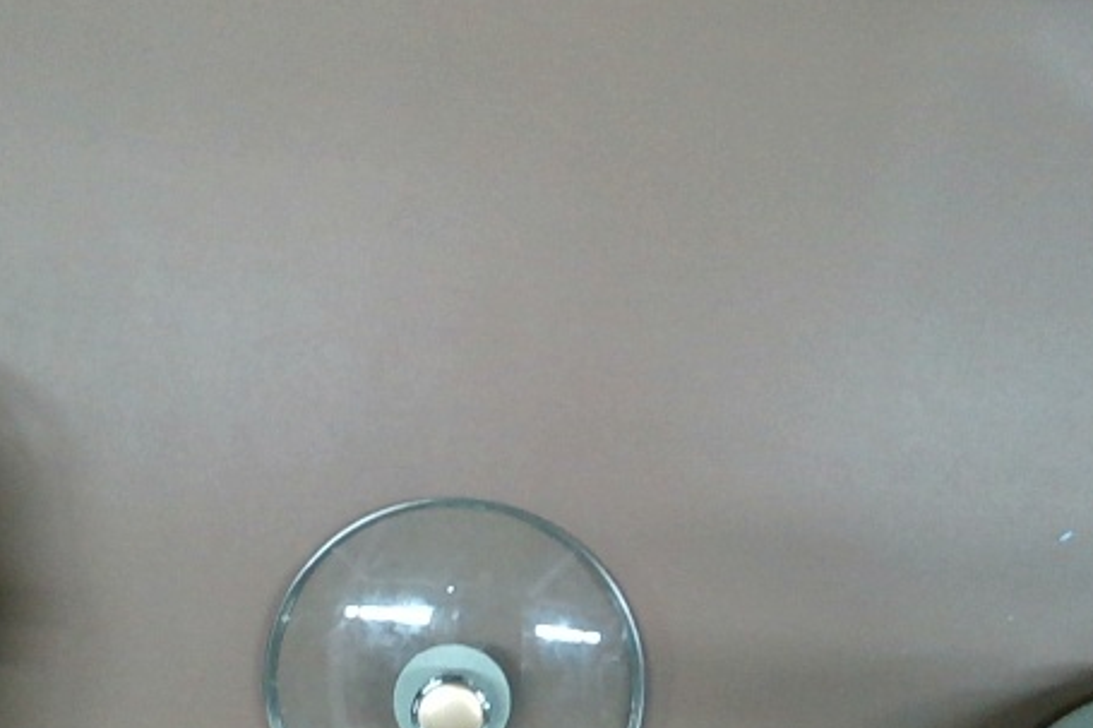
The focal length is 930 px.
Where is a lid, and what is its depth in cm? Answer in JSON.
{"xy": [455, 664], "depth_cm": 55.4}
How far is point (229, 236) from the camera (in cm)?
57.9
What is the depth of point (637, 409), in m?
0.58
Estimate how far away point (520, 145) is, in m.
0.57
